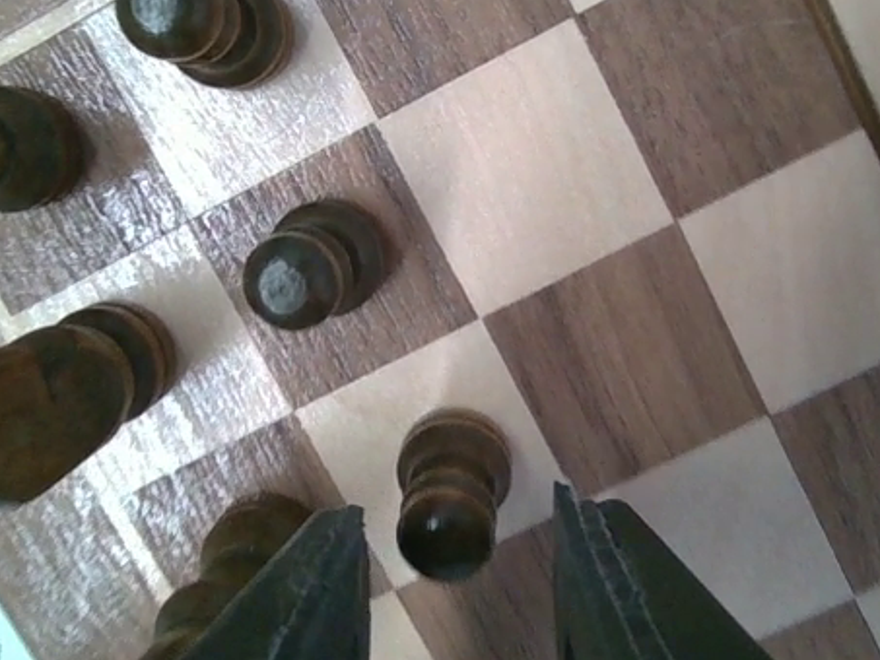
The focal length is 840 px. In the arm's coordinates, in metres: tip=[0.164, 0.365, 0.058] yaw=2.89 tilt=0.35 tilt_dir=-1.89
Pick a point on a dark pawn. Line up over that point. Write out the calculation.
Dark pawn: pixel (455, 451)
Spot straight below the gripper: (478, 550)
Gap right in the image: about -0.003 m
Gap up in the image: about 0.007 m
Image right, in the arm's axes = (cos(yaw), sin(yaw)) = (cos(2.89), sin(2.89)) = (-0.969, 0.249)
Image up, in the arm's axes = (-sin(yaw), cos(yaw)) = (-0.249, -0.969)
Move = gap right * image right + gap up * image up = -0.003 * (-0.969, 0.249) + 0.007 * (-0.249, -0.969) = (0.001, -0.008) m
New position = tip + move = (0.164, 0.365) + (0.001, -0.008) = (0.165, 0.357) m
Length of the move = sqrt(0.001^2 + (-0.008)^2) = 0.008 m
Lined up before moving (within 0.02 m)? 0.008 < 0.02, so yes
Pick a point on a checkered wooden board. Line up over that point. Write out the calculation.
Checkered wooden board: pixel (793, 113)
Spot straight below the gripper: (478, 550)
Gap right in the image: about 0.043 m
Gap up in the image: about 0.050 m
Image right, in the arm's axes = (cos(yaw), sin(yaw)) = (cos(2.89), sin(2.89)) = (-0.969, 0.249)
Image up, in the arm's axes = (-sin(yaw), cos(yaw)) = (-0.249, -0.969)
Move = gap right * image right + gap up * image up = 0.043 * (-0.969, 0.249) + 0.050 * (-0.249, -0.969) = (-0.054, -0.038) m
New position = tip + move = (0.164, 0.365) + (-0.054, -0.038) = (0.110, 0.327) m
Length of the move = sqrt((-0.054)^2 + (-0.038)^2) = 0.066 m
Lined up before moving (within 0.02 m)? 0.066 >= 0.02, so no
